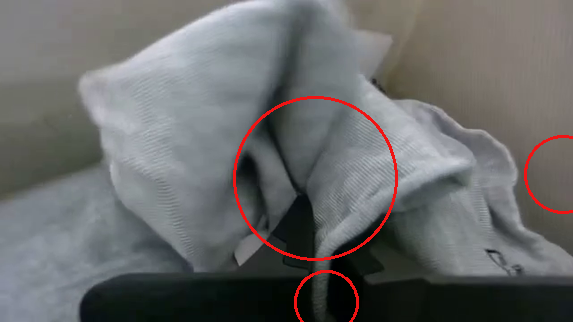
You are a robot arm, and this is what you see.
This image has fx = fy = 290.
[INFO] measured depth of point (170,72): 83 millimeters
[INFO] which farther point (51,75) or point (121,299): point (51,75)
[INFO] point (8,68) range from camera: 116 millimeters
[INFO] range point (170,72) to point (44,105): 96 millimeters
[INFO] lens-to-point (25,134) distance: 147 millimeters
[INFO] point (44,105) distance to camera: 135 millimeters
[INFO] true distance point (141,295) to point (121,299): 3 millimeters
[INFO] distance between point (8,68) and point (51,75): 13 millimeters
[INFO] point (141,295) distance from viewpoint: 35 millimeters
